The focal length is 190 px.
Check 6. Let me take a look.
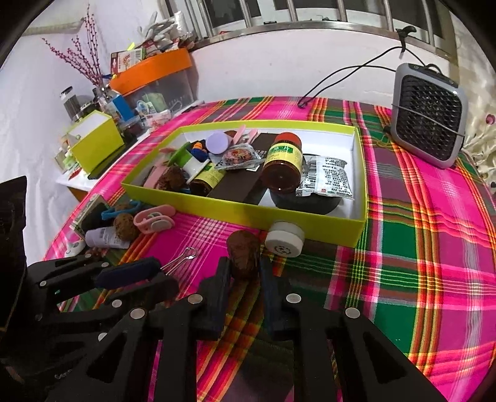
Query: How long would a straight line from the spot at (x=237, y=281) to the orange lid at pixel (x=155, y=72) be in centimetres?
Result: 57.2 cm
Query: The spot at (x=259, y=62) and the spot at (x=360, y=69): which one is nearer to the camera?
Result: the spot at (x=360, y=69)
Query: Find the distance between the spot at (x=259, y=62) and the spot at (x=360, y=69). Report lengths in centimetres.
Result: 30.1 cm
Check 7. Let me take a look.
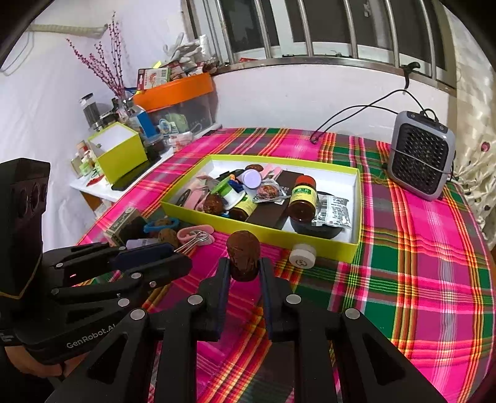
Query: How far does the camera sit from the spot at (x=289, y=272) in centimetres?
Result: 19.5 cm
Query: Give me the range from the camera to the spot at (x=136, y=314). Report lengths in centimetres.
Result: 6.3 cm
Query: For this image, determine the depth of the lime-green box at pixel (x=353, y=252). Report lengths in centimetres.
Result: 17.0 cm
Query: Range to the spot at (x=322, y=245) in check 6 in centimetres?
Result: 14.2 cm
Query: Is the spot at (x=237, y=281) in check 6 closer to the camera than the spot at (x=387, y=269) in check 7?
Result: yes
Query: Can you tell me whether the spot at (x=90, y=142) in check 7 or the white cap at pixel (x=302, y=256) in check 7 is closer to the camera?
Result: the white cap at pixel (x=302, y=256) in check 7
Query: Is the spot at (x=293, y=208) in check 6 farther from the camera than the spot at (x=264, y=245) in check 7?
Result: no
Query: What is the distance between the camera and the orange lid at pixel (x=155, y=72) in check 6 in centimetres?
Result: 38.7 cm
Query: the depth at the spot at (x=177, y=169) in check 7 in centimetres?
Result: 42.7 cm
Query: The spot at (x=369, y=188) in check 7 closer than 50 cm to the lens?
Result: yes
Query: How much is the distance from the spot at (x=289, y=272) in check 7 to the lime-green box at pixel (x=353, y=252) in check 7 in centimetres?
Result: 7.2 cm
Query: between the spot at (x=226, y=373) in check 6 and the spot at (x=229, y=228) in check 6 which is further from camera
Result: the spot at (x=229, y=228) in check 6
